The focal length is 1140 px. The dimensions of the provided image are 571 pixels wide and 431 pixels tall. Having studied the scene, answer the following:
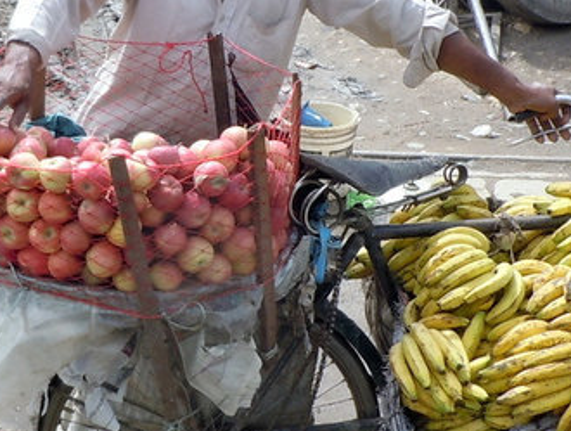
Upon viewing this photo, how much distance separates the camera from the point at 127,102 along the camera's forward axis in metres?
3.35

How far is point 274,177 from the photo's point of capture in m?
2.66

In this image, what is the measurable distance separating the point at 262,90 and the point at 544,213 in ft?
3.01

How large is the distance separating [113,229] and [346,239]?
74 centimetres

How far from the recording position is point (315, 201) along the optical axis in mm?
2835

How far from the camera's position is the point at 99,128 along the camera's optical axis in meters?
3.41

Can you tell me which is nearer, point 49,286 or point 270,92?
point 49,286

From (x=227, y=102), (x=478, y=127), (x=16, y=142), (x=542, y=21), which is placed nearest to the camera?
(x=16, y=142)

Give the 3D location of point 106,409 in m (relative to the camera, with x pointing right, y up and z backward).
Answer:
(-0.43, -0.46, -2.79)

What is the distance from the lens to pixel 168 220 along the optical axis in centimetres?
252

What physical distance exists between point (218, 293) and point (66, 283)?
13.2 inches

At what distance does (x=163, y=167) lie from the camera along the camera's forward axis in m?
2.47

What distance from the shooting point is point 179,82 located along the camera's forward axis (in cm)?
333

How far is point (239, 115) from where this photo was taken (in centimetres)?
326

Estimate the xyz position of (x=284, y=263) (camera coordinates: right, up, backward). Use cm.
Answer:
(0, -12, -274)

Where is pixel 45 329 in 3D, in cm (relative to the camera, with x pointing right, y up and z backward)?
(-52, -25, -258)

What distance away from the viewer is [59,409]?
10.0ft

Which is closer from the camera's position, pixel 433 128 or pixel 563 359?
pixel 563 359

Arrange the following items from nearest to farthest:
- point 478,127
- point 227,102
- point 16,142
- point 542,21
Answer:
point 16,142 → point 227,102 → point 478,127 → point 542,21

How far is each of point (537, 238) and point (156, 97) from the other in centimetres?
116

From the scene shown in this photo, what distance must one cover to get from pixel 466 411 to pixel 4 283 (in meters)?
1.14

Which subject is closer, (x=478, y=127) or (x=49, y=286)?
(x=49, y=286)

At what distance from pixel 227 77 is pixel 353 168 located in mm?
498
